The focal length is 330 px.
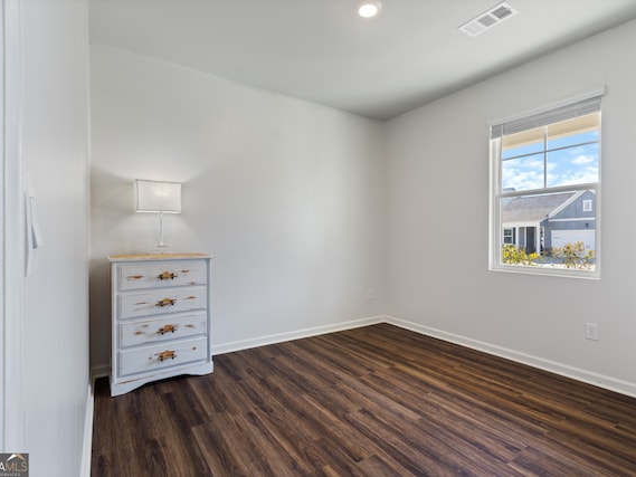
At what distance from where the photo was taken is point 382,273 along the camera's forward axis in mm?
4363

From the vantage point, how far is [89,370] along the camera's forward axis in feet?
7.93

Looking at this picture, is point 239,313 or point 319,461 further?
point 239,313

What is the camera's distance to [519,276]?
2971mm

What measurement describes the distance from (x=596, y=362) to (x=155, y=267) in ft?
11.1

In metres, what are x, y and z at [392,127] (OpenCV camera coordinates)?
(0.97, -1.43, 4.26)

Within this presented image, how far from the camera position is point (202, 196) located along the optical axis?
3.08 metres

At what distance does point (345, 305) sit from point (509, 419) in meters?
2.20

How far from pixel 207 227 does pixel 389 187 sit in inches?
94.7

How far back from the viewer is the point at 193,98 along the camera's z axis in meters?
3.04

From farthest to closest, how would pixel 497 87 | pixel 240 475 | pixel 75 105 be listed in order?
pixel 497 87 → pixel 240 475 → pixel 75 105

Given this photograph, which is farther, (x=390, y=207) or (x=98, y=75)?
(x=390, y=207)

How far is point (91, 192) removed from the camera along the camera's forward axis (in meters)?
2.60

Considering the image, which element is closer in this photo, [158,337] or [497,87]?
[158,337]

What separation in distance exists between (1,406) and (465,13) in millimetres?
2907

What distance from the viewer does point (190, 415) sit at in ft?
6.72

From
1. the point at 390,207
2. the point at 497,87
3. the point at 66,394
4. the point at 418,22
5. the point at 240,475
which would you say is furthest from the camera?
the point at 390,207

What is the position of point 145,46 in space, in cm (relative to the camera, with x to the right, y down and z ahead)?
(-140, -156, 265)

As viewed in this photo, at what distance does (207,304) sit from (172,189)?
98 centimetres

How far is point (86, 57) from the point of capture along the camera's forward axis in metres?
2.11

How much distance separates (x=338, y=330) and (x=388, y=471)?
2361mm

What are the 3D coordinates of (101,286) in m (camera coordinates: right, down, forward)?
(-1.73, 0.38, 2.61)

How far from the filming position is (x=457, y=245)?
3476 mm
